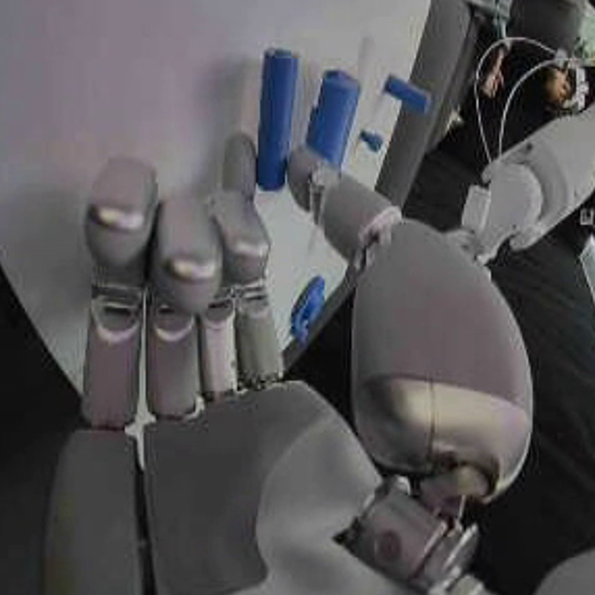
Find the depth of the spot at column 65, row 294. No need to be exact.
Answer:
9 cm.
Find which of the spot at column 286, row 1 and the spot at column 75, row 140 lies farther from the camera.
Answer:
The spot at column 286, row 1.
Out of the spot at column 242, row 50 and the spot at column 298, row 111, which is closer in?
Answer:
The spot at column 242, row 50.
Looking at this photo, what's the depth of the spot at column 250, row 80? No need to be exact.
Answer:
11 cm.
